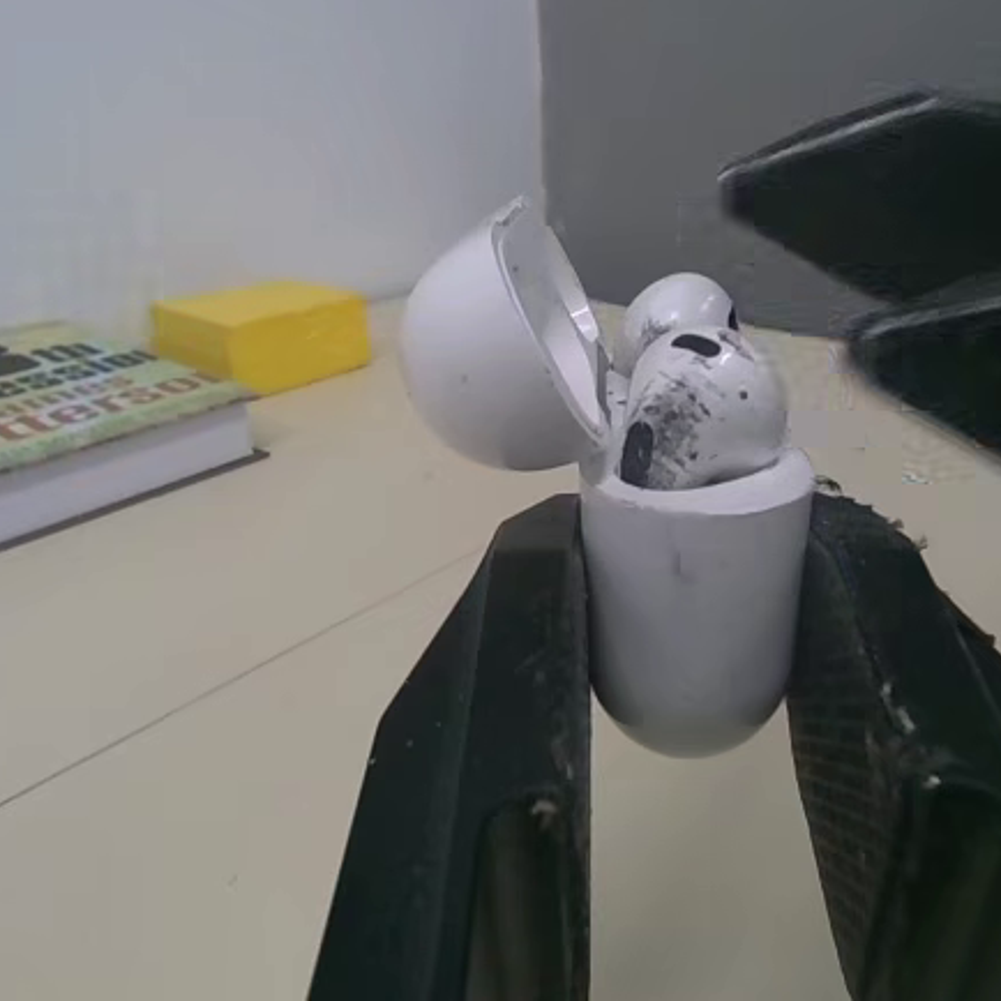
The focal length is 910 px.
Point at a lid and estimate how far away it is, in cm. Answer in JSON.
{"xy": [506, 360], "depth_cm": 6.7}
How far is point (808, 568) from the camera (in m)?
0.078
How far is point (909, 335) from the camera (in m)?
0.084
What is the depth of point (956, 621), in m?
0.070
